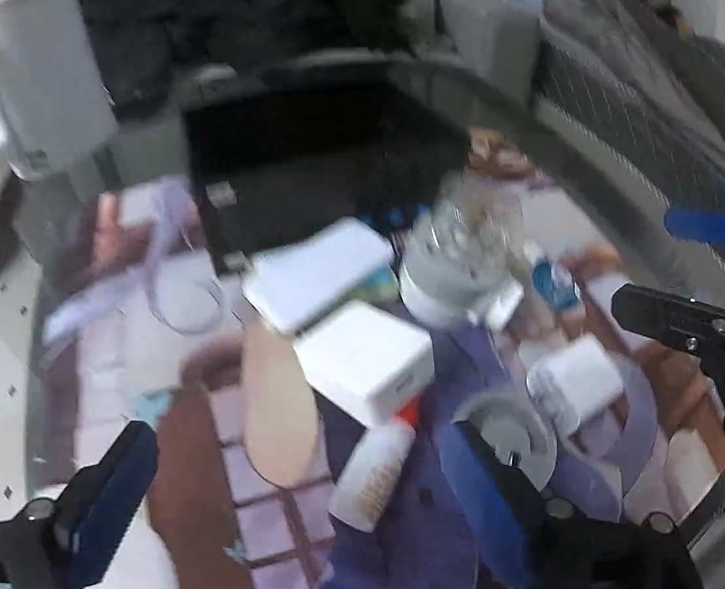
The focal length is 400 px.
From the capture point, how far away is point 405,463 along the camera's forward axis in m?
0.18

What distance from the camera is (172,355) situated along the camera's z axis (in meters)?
0.21

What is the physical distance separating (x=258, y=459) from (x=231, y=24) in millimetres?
897

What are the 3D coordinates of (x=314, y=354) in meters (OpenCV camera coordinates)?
(-0.022, 0.028, 0.186)

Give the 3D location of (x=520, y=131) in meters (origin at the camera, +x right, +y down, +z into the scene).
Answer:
(0.195, -0.194, 0.430)

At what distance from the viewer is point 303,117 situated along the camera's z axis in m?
0.30

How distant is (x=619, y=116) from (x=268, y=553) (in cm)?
113.6

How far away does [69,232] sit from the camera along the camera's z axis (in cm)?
26.8

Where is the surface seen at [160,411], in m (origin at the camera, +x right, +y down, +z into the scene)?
(-0.104, 0.061, 0.184)

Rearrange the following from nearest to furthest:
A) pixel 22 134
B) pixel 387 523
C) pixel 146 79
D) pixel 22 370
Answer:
pixel 387 523 < pixel 22 370 < pixel 22 134 < pixel 146 79

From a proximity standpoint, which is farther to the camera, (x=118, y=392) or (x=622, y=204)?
(x=622, y=204)

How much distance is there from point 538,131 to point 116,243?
475 mm

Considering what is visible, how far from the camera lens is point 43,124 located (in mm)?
298

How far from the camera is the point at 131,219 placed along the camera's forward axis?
279 mm

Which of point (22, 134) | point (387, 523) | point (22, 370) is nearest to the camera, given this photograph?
point (387, 523)

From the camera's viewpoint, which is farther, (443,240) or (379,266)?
(379,266)

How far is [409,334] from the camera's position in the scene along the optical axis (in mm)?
185

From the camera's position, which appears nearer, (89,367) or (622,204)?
(89,367)

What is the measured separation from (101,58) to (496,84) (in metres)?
0.95

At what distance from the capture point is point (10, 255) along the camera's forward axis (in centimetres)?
25.2

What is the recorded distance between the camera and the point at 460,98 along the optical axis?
484 mm

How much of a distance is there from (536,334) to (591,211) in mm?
185

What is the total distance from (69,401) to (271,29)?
831mm
